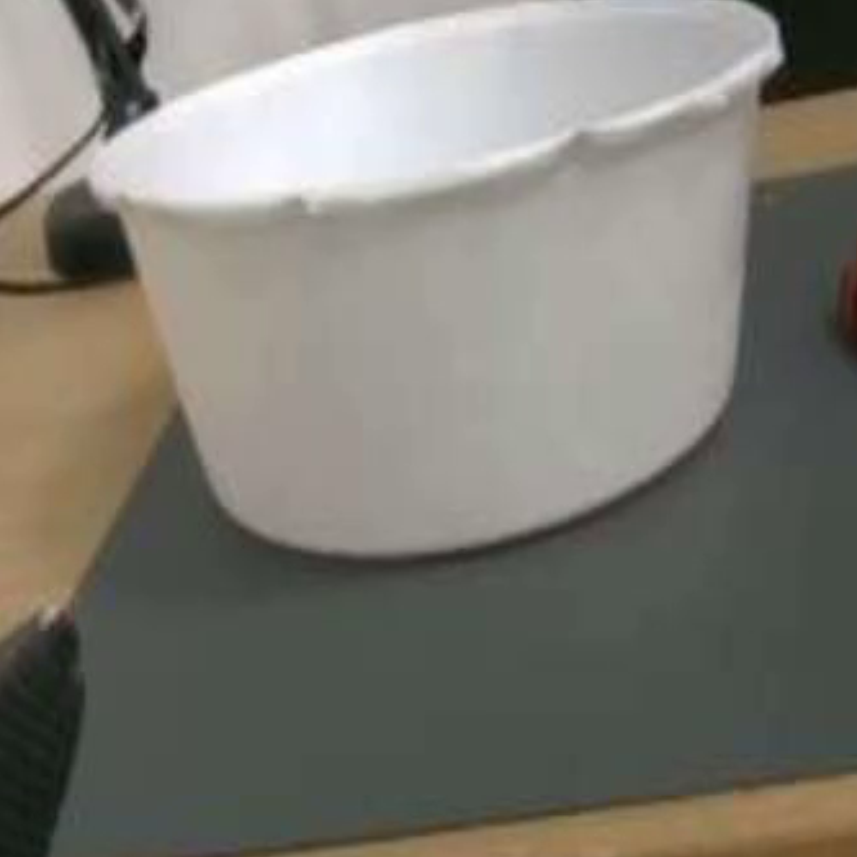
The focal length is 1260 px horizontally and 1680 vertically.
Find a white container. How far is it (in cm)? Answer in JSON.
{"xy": [438, 250], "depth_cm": 34.5}
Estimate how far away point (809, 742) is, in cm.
29.7
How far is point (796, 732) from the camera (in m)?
0.301
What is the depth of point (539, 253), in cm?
35.2
